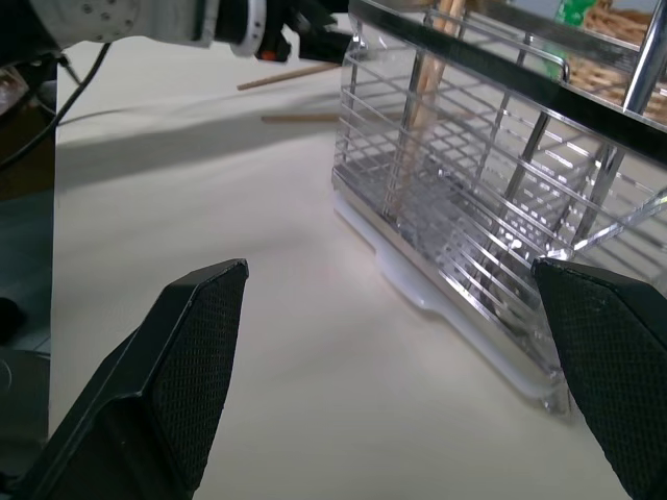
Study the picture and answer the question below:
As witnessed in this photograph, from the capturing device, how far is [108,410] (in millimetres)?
55

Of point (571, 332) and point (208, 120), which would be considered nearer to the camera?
point (571, 332)

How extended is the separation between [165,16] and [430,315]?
28.3cm

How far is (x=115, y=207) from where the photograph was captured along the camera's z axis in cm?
29.6

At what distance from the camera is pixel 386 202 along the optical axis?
0.259 metres

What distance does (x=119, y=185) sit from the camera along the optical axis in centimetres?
31.4

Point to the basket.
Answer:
[490,208]

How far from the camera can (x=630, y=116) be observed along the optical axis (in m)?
0.119

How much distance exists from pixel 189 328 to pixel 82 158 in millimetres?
333

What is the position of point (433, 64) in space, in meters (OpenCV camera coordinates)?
(0.048, -0.085, 0.185)

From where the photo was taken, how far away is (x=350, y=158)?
0.279 metres

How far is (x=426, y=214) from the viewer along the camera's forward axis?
0.768 ft

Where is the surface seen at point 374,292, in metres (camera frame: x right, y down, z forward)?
(0.030, 0.027, 0.265)

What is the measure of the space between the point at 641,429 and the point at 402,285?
196 mm

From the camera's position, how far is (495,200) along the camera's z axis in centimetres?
19.5

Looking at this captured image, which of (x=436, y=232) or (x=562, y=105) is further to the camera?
(x=436, y=232)

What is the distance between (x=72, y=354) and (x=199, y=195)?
14.8 centimetres

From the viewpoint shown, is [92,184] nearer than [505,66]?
No
